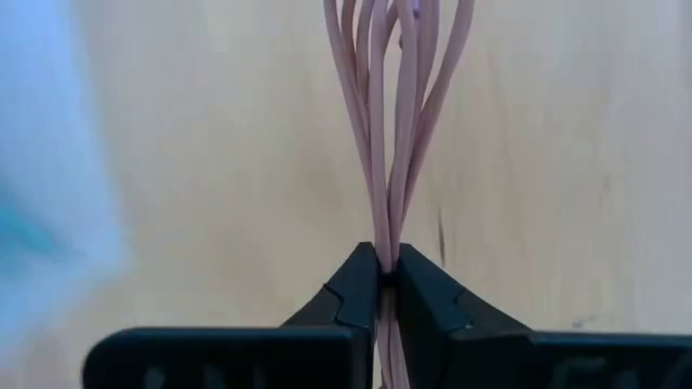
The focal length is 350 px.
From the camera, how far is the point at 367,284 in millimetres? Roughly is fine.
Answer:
Approximately 76 mm.
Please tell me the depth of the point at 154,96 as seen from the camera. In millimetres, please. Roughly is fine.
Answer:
Approximately 179 mm.
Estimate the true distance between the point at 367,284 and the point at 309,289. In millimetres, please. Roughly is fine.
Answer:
Approximately 126 mm.
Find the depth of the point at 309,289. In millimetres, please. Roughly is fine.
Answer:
Approximately 195 mm.
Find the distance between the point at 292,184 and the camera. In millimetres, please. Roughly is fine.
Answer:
Approximately 185 mm.
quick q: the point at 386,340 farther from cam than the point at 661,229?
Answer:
No.
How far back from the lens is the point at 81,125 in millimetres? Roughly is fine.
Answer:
Approximately 182 mm.
